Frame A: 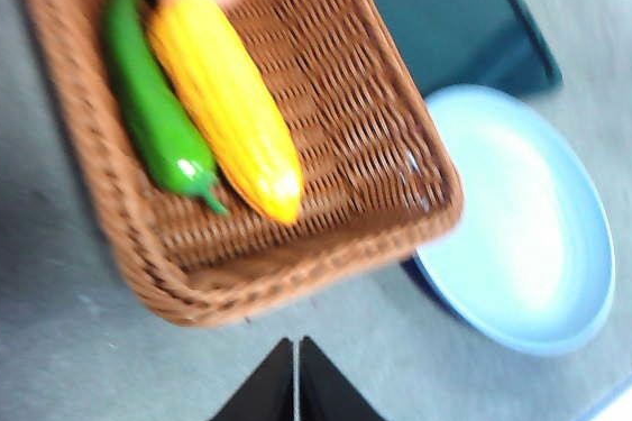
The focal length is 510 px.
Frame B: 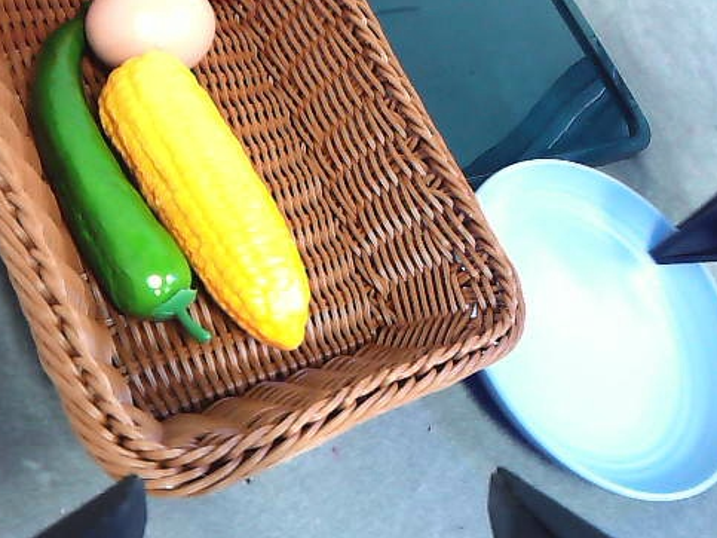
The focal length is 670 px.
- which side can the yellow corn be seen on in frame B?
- Left
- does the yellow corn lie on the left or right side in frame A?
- Left
